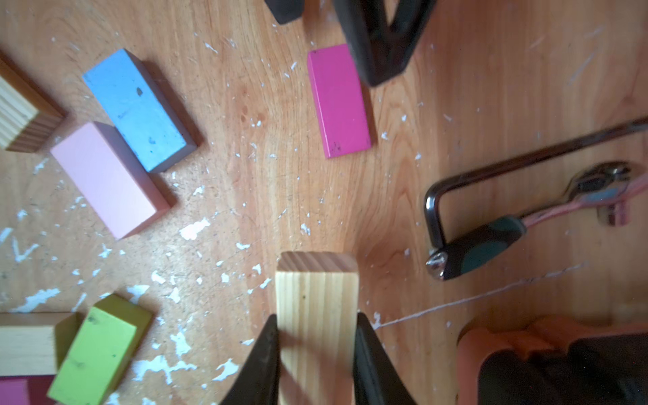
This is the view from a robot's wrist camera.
closer one? the black hex key at pixel (434,210) / the plain wood block at pixel (315,301)
plain wood block
What is the distance between the spot at pixel (210,331) and the magenta block at pixel (339,102), measured point to point? In millimetres, please. No need to be exact.
170
distance from camera to the magenta block at pixel (339,102)? In millimetres, please. No need to be exact.
140
Quick one: depth of the spot at pixel (532,91)? In millimetres, please. No need to be exact.
163
Please tell me whether the spot at pixel (228,297) or the spot at pixel (367,347) is farther from the camera.
spot at pixel (228,297)
Is the gap between the camera and the spot at pixel (225,237) smaller than 80 millimeters? Write 1 for yes and 0 for no.
0
Let me know the depth of the spot at pixel (210,331). In millimetres, please. No need to be exact.
160
